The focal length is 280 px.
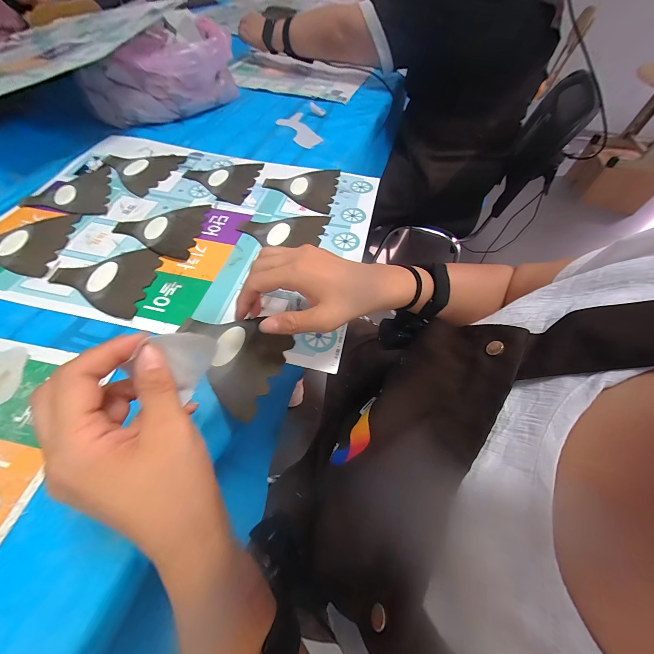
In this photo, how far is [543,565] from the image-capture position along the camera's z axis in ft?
0.417

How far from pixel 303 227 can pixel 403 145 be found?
50.9 cm

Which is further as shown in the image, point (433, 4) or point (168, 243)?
point (433, 4)

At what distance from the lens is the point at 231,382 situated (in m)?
0.279

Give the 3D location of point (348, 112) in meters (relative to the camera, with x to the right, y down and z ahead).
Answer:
(0.049, -0.480, 0.620)

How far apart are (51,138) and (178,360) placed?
68.6cm

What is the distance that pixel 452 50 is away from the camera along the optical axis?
0.659 metres

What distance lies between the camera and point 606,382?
149 millimetres

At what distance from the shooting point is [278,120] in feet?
1.946

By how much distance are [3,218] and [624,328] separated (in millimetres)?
719

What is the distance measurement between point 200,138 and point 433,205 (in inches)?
25.30

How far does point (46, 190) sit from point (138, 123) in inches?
9.51

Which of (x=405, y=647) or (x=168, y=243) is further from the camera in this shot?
(x=168, y=243)

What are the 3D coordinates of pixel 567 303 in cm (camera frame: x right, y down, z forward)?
(17.1, -1.6, 19.7)

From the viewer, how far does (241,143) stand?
546 millimetres

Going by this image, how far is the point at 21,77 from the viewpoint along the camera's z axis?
16.34 inches

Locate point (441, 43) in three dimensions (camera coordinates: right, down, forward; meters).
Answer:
(0.265, -0.660, 0.643)

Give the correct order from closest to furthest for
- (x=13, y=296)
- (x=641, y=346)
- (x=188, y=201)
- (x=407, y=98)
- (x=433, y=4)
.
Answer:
(x=641, y=346) → (x=13, y=296) → (x=188, y=201) → (x=433, y=4) → (x=407, y=98)

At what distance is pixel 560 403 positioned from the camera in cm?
16.1

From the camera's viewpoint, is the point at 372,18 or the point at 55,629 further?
the point at 372,18

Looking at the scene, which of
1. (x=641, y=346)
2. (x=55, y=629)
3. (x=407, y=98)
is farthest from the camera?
(x=407, y=98)

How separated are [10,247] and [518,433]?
612mm

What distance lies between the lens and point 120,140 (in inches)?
21.14
